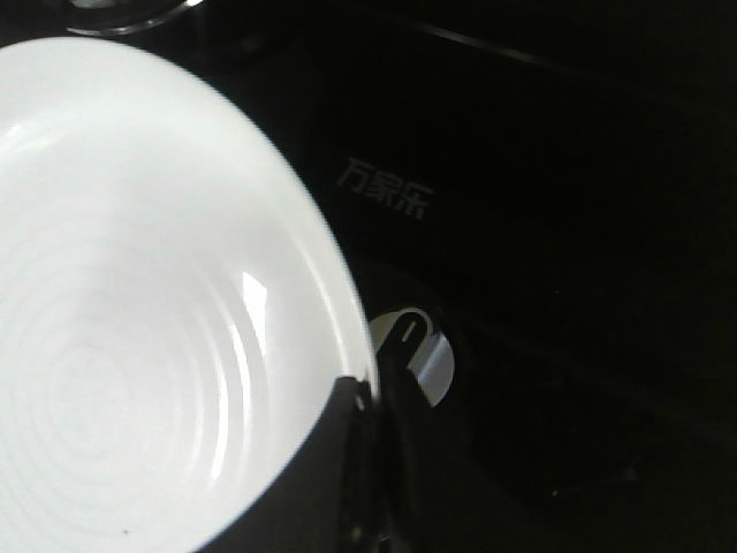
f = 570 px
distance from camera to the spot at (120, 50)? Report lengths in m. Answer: 0.129
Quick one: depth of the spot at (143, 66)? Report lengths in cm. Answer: 13.0
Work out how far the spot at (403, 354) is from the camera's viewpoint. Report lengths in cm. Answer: 20.3
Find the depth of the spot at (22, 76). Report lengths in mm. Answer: 135
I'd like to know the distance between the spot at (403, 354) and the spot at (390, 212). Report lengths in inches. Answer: 2.9
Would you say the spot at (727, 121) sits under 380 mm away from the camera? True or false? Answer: True.
